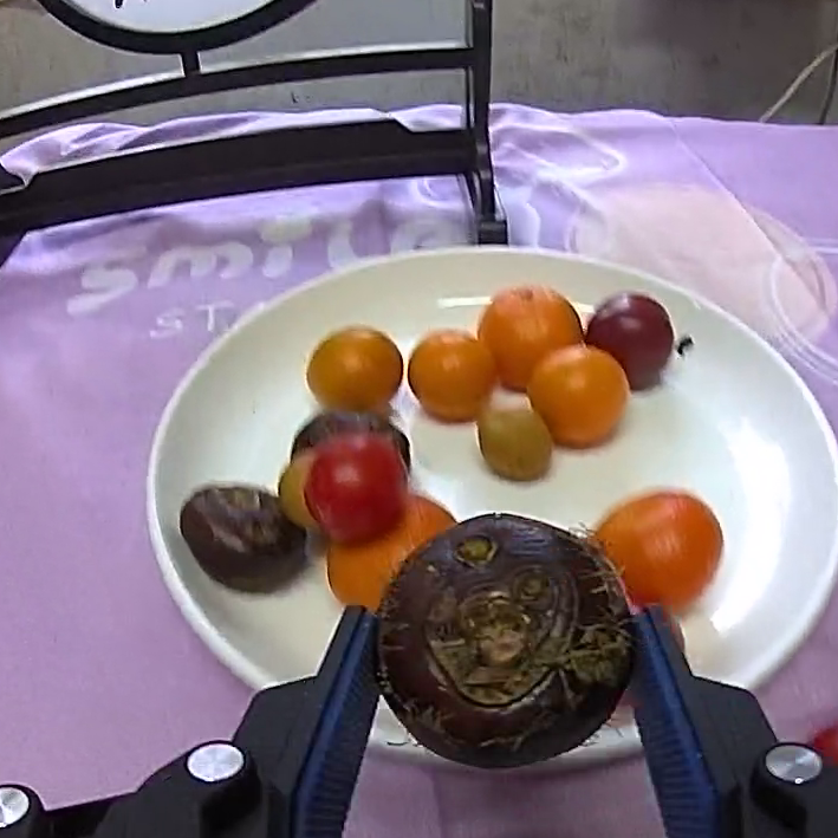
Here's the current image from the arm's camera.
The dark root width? Roughly 40 mm.
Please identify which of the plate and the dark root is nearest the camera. The nearer one is the dark root.
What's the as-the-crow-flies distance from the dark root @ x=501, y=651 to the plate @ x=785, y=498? Looks like 190 mm.
